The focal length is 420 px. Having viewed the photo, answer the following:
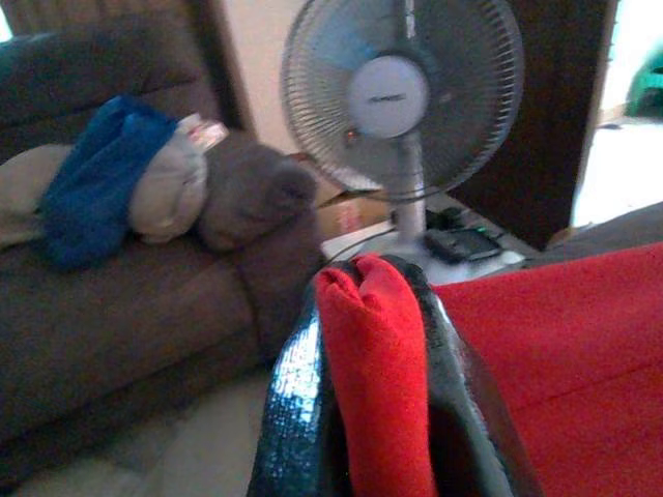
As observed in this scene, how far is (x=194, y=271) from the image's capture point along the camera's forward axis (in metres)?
0.868

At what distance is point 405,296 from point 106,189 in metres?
0.915

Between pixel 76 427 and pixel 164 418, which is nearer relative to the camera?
pixel 76 427

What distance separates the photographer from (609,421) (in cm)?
9.7

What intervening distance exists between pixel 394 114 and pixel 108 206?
2.034 ft

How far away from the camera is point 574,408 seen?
0.097 m

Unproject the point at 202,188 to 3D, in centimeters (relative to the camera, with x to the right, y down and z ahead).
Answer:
(-28.8, -13.0, 90.2)

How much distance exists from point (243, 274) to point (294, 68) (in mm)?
468

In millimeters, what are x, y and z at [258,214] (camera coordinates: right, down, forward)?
(-157, -69, 853)

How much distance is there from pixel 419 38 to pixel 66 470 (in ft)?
3.723

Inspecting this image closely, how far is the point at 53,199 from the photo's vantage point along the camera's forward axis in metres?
0.831

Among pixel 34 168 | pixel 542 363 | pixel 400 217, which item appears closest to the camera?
pixel 542 363

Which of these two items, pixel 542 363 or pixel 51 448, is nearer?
pixel 542 363

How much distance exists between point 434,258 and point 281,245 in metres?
0.333

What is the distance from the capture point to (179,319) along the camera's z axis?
852 mm

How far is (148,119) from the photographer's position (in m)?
0.885

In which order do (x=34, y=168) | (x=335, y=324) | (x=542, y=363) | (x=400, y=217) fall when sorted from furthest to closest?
(x=34, y=168)
(x=400, y=217)
(x=542, y=363)
(x=335, y=324)

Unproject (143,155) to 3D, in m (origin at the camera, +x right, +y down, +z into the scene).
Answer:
(-0.401, -0.195, 0.867)

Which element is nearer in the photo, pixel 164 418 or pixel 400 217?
pixel 400 217

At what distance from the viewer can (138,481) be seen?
0.889 meters

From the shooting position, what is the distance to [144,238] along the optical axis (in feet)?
3.024

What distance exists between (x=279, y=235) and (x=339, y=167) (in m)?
0.301

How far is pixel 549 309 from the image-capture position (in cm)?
9.7
